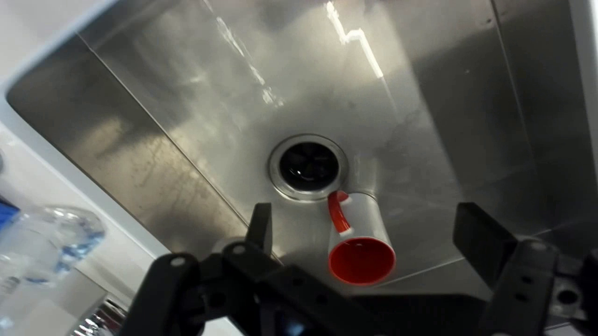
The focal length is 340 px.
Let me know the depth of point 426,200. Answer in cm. 51.7 cm.
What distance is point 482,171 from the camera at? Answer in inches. 18.9 in.
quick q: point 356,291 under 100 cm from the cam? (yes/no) Yes.
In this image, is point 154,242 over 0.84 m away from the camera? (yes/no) No.
